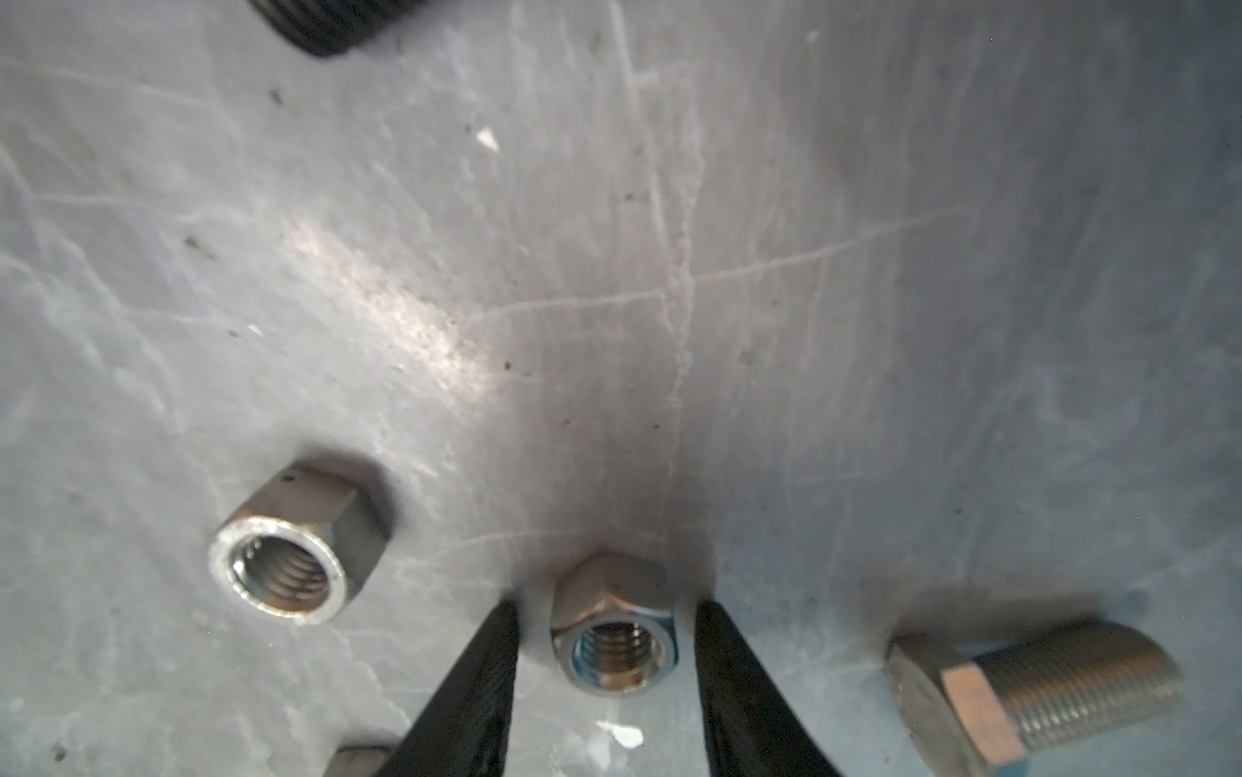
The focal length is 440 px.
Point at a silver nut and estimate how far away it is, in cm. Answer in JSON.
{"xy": [610, 670], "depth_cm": 8.8}
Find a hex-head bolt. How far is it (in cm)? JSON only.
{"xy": [1011, 702], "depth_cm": 8.6}
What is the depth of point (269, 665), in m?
0.101
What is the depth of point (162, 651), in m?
0.099
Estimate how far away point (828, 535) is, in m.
0.089
